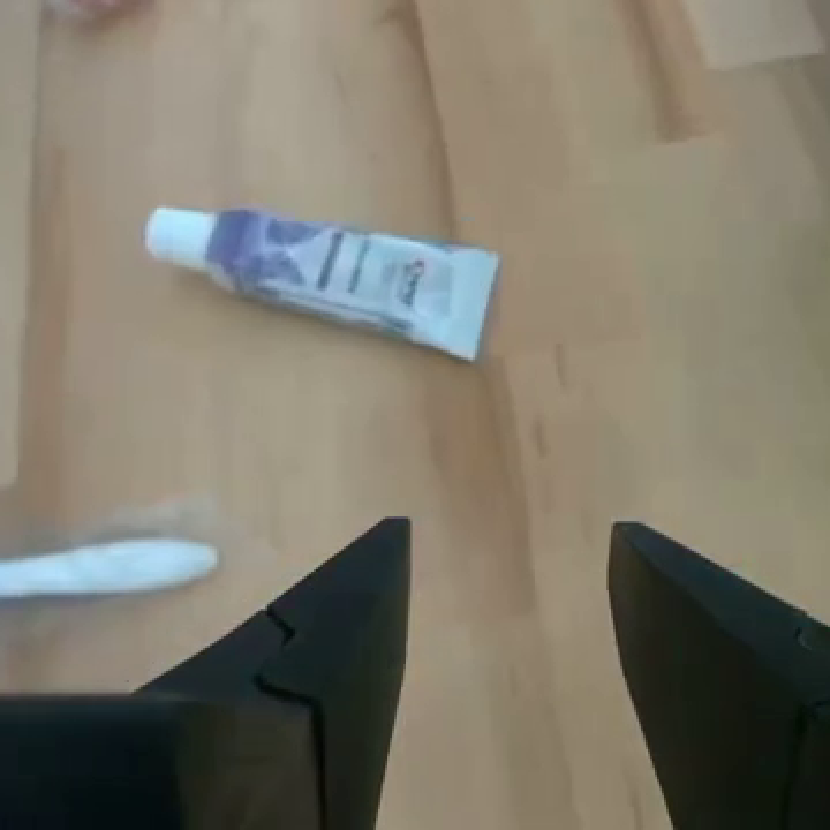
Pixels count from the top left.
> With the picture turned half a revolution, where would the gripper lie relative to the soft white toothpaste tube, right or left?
Left
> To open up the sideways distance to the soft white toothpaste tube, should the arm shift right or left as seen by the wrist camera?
Right
